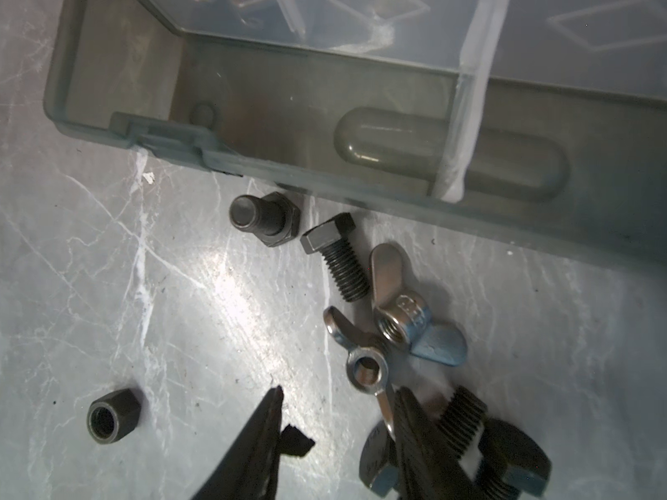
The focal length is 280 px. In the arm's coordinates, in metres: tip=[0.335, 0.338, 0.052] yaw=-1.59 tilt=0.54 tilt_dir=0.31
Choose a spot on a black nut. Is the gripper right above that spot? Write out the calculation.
Black nut: at (112, 415)
Where the gripper would land: (345, 375)
Offset right in the picture: about -0.120 m
Offset up in the picture: about -0.029 m
Picture right, in the arm's axes = (cos(yaw), sin(yaw)) = (cos(-1.59), sin(-1.59)) = (-0.019, -1.000)
Picture up, in the arm's axes = (-sin(yaw), cos(yaw)) = (1.000, -0.019)
Move = offset right * picture right + offset up * picture up = -0.120 * (-0.019, -1.000) + (-0.029) * (1.000, -0.019) = (-0.027, 0.121) m
Target = tip + move = (0.335, 0.338) + (-0.027, 0.121) = (0.308, 0.459) m
Distance to move = sqrt((-0.027)^2 + 0.121^2) = 0.124 m
Lined up (within 0.02 m)? 0.124 >= 0.02, so no
